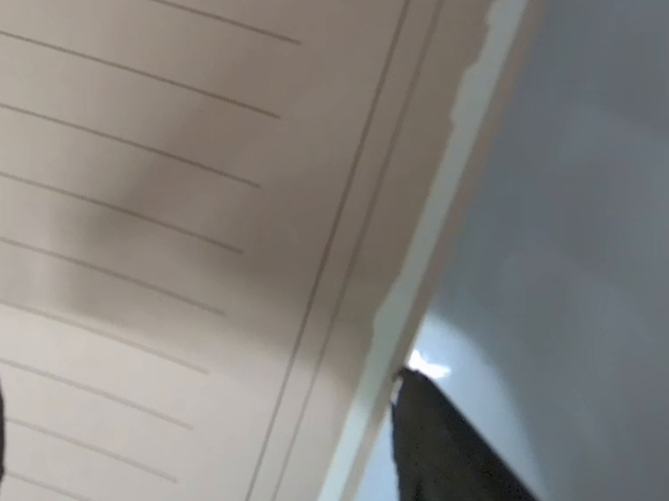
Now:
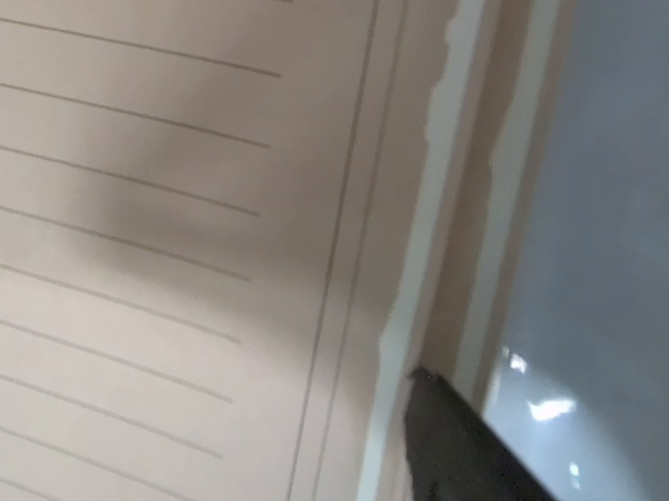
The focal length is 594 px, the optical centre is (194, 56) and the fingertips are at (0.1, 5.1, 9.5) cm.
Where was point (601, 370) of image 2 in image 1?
[496, 319]
